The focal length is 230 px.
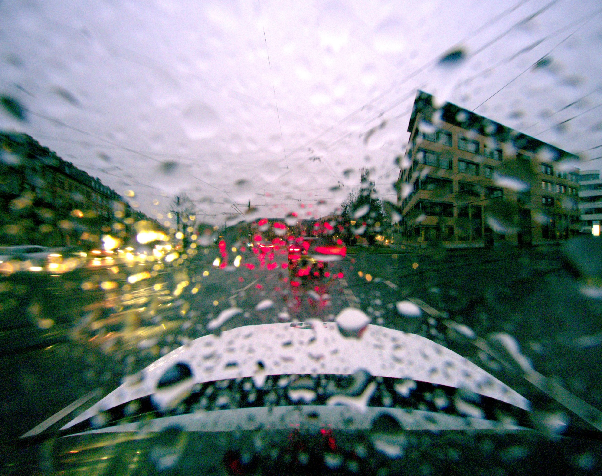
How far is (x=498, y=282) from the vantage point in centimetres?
723

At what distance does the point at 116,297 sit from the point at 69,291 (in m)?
2.52

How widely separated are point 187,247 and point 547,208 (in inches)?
2766

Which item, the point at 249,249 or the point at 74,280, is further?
the point at 249,249

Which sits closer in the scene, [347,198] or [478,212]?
[347,198]

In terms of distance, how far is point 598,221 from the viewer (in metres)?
65.9

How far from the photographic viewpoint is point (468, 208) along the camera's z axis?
35.8 m

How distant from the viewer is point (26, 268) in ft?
41.7

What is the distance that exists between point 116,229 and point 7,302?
8355 cm

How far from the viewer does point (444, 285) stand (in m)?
6.89

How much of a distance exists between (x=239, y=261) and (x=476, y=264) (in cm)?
2982

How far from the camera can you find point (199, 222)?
2807 cm

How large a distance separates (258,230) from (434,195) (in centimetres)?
2651

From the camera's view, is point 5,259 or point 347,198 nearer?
point 5,259

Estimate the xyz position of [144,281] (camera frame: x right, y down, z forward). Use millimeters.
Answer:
(-6024, 1674, 8452)

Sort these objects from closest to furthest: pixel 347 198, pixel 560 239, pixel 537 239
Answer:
pixel 347 198
pixel 537 239
pixel 560 239

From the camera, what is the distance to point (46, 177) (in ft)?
128

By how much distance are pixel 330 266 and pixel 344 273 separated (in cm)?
70

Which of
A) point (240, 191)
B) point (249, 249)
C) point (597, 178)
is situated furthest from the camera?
point (597, 178)

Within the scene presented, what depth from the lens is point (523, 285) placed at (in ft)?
22.4

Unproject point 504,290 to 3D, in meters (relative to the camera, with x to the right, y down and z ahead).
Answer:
(5.63, 1.49, 6.36)

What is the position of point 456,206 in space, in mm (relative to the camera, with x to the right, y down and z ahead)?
(22850, -4533, 34136)

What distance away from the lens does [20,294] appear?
270 inches
